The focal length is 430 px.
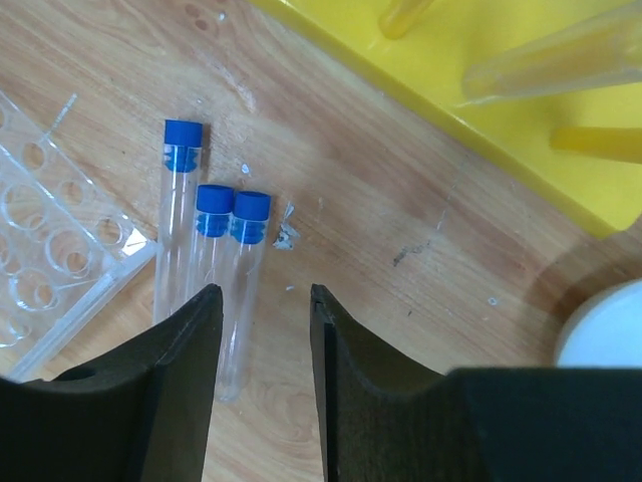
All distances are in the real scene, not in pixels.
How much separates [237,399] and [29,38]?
15.7 centimetres

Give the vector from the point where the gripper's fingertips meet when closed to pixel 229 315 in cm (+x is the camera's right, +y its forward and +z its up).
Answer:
(-1.7, 1.8, -1.1)

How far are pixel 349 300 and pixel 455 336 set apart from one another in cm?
4.3

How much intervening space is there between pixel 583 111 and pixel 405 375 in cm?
11.0

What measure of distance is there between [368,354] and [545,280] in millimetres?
108

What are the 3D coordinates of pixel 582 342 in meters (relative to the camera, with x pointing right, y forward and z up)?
(0.086, 0.150, -0.034)

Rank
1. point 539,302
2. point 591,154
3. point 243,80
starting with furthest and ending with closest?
1. point 539,302
2. point 243,80
3. point 591,154

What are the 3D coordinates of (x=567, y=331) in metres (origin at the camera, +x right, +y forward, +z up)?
(0.083, 0.153, -0.031)

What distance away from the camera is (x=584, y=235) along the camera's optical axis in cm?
16.2

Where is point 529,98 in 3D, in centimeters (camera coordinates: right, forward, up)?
(6.3, 13.6, 4.3)

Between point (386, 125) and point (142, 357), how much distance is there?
0.11 meters

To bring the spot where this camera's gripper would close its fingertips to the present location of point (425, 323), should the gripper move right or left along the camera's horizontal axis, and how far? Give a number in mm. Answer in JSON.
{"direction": "right", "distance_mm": 59}

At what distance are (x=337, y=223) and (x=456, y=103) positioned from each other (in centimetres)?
5.6

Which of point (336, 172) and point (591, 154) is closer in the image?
point (591, 154)

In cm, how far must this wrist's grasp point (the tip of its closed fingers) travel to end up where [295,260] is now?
2.1

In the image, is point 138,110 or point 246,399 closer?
point 138,110

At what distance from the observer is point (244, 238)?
151mm

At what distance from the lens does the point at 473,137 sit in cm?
14.4

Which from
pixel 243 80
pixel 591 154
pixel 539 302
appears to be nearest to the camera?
pixel 591 154

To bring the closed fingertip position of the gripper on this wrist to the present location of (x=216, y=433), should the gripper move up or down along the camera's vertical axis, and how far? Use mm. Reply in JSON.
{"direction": "down", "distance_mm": 63}

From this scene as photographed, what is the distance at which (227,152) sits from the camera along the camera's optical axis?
0.15 metres

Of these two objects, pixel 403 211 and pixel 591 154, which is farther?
pixel 403 211

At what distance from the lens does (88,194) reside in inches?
6.04

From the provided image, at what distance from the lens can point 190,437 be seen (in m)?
0.09

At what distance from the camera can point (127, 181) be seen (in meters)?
0.15

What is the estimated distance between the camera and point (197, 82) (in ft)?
0.48

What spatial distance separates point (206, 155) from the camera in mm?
153
